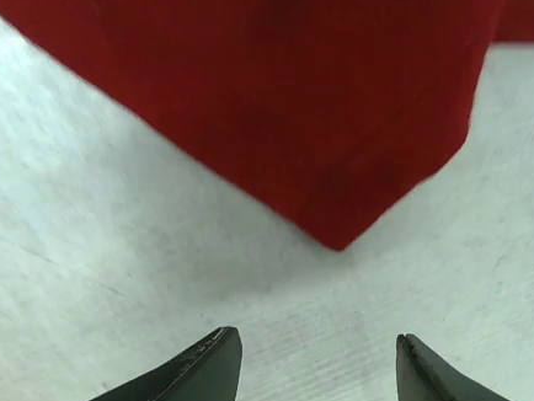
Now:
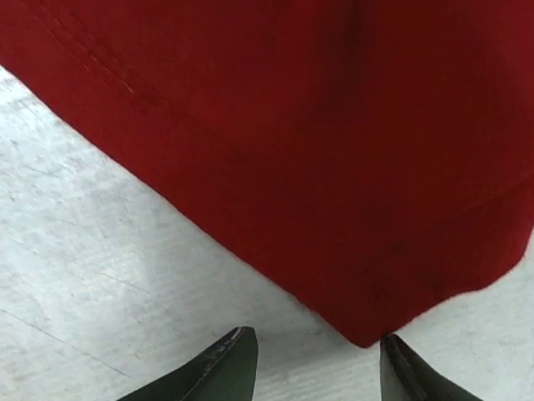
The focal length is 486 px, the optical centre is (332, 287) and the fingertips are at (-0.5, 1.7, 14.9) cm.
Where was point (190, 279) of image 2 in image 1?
[171, 198]
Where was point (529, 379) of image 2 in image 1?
[495, 278]
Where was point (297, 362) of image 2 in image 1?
[278, 273]
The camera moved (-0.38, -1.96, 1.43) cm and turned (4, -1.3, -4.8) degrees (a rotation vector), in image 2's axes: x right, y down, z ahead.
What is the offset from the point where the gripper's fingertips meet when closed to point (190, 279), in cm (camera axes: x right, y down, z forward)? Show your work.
Same point in image 1: (171, 198)
Lens distortion: small
Corrected for the turn = (171, 198) rotated by (-4, 1.3, 4.8) degrees = (191, 221)
Parallax in y = 221 − 279 = -58 px
Pixels from centre = 221 − 287 = -66 px
Depth = (focal length × move down − pixels from centre × move ahead) / parallax = (486 × (-1.96) − (-66) × 1.43) / (-58) = (-952.56 − (-94.38)) / (-58) = -858.18 / (-58) = 14.8 cm
Right of the camera = (x − centre x) × depth / focal length = (190 − 332) × 14.8 / 486 = -4.3 cm
Down from the camera = (y − centre y) × depth / focal length = (279 − 287) × 14.8 / 486 = -0.2 cm
Offset = (right, down, depth) − fingertips = (-4.3, -0.2, 14.8) − (-0.5, 1.7, 14.9) = (-3.8, -1.9, -0.1) cm
Between the fingers? maybe
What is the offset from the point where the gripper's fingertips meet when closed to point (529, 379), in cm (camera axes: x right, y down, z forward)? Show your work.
Same point in image 1: (495, 278)
Lens distortion: small
Corrected for the turn = (495, 278) rotated by (-4, 1.3, 4.8) degrees = (506, 326)
Parallax in y = 326 − 379 = -53 px
Pixels from centre = 326 − 287 = 39 px
Depth = (focal length × move down − pixels from centre × move ahead) / parallax = (486 × (-1.96) − 39 × 1.43) / (-53) = (-952.56 − 55.77) / (-53) = -1008.33 / (-53) = 19.0 cm
Right of the camera = (x − centre x) × depth / focal length = (529 − 332) × 19.0 / 486 = 7.7 cm
Down from the camera = (y − centre y) × depth / focal length = (379 − 287) × 19.0 / 486 = 3.6 cm
Offset = (right, down, depth) − fingertips = (7.7, 3.6, 19.0) − (-0.5, 1.7, 14.9) = (8.2, 1.9, 4.1) cm
Between the fingers? no
